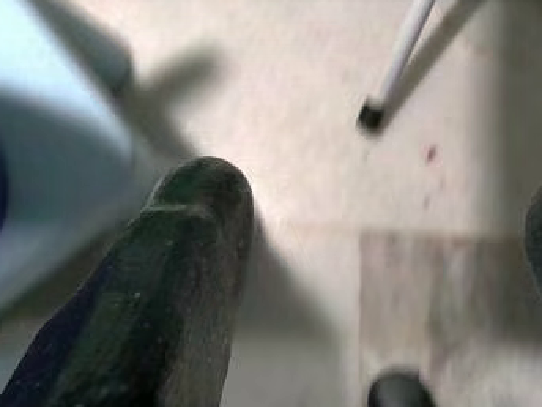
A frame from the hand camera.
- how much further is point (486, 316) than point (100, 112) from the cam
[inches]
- Point (486, 316) sits deeper in the scene than point (100, 112), by 8 inches.
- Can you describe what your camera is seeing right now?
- I see a blurry view of a pale surface with a dark, rounded finger-like object reaching in from the lower left, a light blue object at the left and a thin white rod with a dark tip at the top right.
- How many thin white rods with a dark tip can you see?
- Just one.
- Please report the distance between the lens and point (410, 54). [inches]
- The range from the camera to point (410, 54) is 26 inches.
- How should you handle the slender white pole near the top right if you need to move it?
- Grip it gently around its shaft and move it slowly, as it may be supporting something out of view.
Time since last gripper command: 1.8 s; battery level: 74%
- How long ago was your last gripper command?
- 1.8 s ago.
